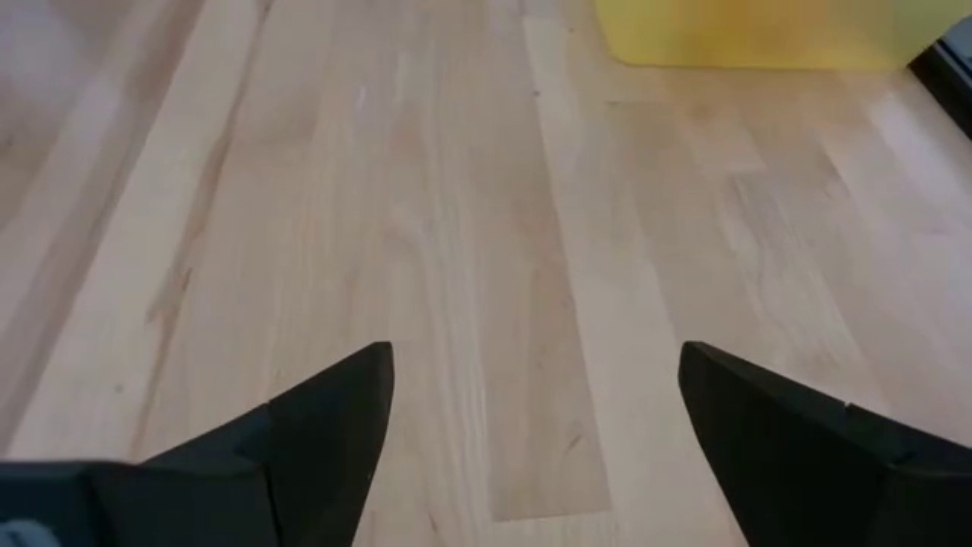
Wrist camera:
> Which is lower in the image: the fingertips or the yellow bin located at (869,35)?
the fingertips
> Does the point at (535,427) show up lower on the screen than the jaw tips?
yes
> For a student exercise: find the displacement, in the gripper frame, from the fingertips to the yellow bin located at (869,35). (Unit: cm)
right: 25.8 centimetres, up: 9.4 centimetres and forward: 28.6 centimetres
